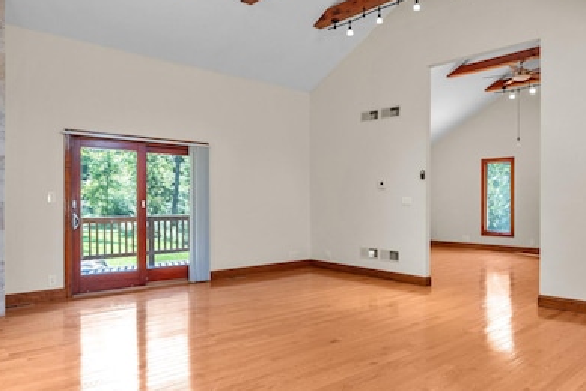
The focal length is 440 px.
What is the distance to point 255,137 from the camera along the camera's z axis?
24.8ft

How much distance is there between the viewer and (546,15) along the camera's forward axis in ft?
16.5

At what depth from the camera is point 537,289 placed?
5.93m

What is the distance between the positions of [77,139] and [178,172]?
58.6 inches

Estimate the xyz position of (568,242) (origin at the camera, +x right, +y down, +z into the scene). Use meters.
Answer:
(3.18, 0.55, 4.84)

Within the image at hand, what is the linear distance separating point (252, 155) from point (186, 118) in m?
1.30

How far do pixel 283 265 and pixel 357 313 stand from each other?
10.3ft

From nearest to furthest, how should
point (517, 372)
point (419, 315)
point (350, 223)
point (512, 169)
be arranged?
point (517, 372)
point (419, 315)
point (350, 223)
point (512, 169)

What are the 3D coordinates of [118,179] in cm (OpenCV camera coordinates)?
(-242, -21, 626)

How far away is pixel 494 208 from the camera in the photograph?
34.7ft

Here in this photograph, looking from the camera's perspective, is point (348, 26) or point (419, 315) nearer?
point (419, 315)

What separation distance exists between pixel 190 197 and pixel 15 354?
11.6ft

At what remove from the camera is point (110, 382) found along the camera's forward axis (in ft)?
10.2

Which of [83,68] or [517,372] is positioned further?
[83,68]

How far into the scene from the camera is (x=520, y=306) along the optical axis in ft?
16.6

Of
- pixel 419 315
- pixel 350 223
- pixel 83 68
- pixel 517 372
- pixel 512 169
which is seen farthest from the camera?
pixel 512 169

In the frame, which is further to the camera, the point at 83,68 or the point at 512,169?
the point at 512,169

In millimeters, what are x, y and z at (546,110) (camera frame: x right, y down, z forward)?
(3000, -1004, 5027)

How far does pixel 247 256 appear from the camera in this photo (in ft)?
24.4

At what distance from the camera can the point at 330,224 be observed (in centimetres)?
790

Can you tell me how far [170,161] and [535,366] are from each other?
216 inches

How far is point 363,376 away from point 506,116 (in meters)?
9.22

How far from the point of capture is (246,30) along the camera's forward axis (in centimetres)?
651
